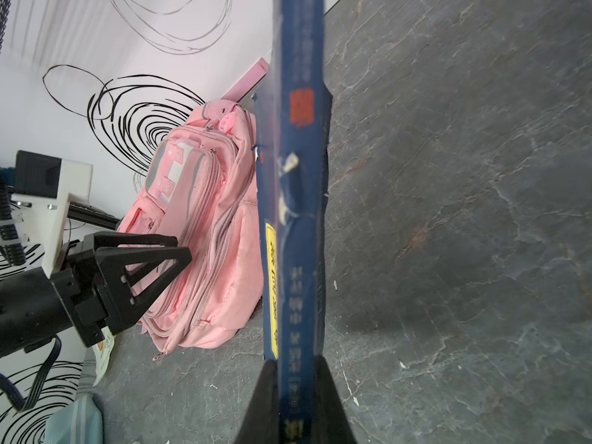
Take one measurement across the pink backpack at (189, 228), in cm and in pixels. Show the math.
True size ≈ 26.4 cm
Edges: (184, 124), (195, 346)
Size in pixels = √((195 - 184)² + (346 - 124)²) = 222 px
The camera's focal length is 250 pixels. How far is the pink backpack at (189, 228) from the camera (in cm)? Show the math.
Distance = focal length · true size / size in pixels = 250 · 26.4 / 222 = 29.7 cm
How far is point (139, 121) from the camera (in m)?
0.584
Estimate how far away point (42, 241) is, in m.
0.203
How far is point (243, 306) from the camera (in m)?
0.270
